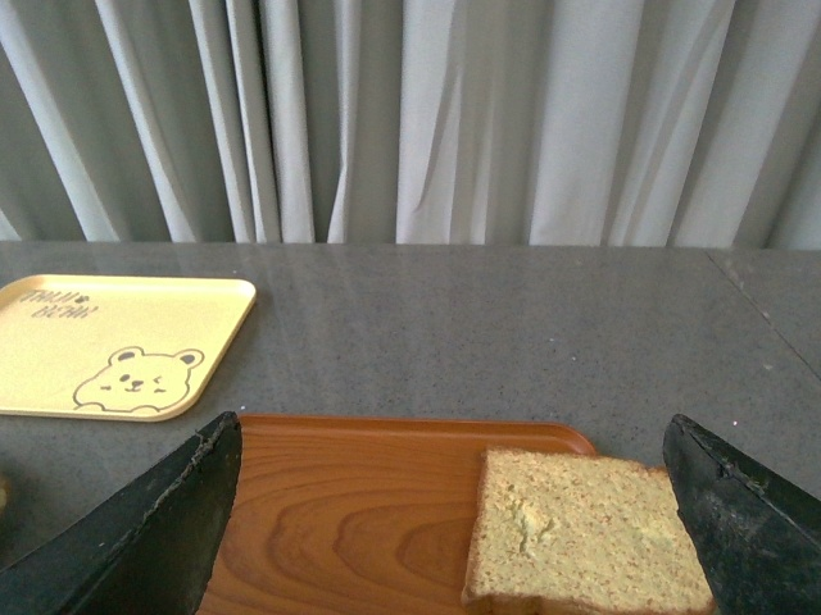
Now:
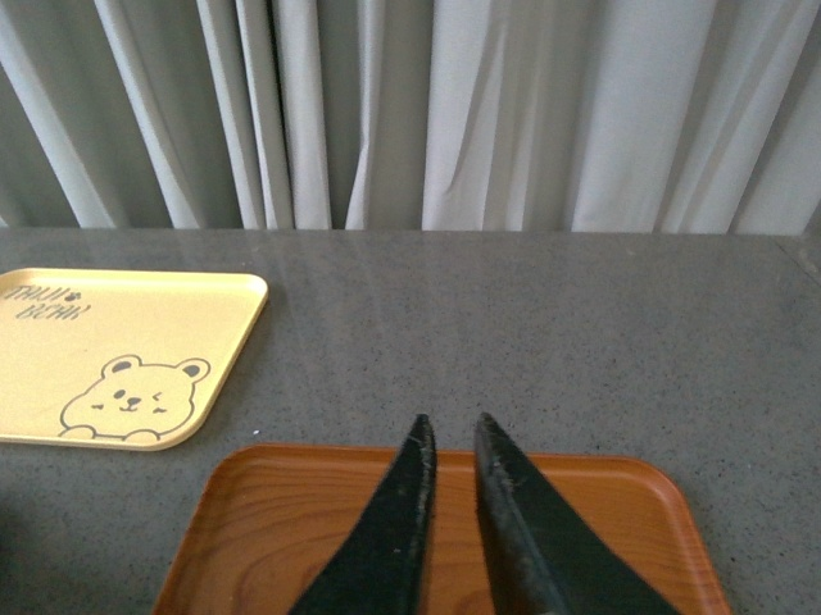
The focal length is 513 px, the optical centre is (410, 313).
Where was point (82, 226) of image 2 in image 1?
[89, 239]
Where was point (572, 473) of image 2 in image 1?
[508, 437]
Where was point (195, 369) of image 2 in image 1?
[191, 358]
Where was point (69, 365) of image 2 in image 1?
[80, 355]
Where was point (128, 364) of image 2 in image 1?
[132, 354]
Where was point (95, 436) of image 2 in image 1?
[104, 410]
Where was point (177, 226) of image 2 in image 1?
[175, 238]
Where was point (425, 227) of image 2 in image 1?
[398, 240]
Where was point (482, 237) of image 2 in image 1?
[449, 249]
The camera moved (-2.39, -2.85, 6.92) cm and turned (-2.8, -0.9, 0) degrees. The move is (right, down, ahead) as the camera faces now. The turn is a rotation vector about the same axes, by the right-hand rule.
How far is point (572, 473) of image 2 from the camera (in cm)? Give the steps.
Match in image 1: (508, 437)
Lens distortion: small
Without the rotation = (508, 437) rotated by (2.8, 0.9, 0) degrees = (515, 411)
Parallax in y = 411 - 473 = -62 px
Pixels from centre = 411 - 313 = 98 px
Depth = (focal length * move down - pixels from centre * move ahead) / parallax = (513 * (-2.85) - 98 * 6.92) / (-62) = (-1462.05 - 678.16) / (-62) = -2140.21 / (-62) = 34.5 cm
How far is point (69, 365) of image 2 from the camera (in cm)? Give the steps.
Match in image 1: (80, 355)
Lens distortion: small
Without the rotation = (80, 355) rotated by (2.8, 0.9, 0) degrees = (92, 330)
Parallax in y = 330 - 365 = -35 px
Pixels from centre = 330 - 313 = 17 px
Depth = (focal length * move down - pixels from centre * move ahead) / parallax = (513 * (-2.85) - 17 * 6.92) / (-35) = (-1462.05 - 117.64) / (-35) = -1579.69 / (-35) = 45.1 cm
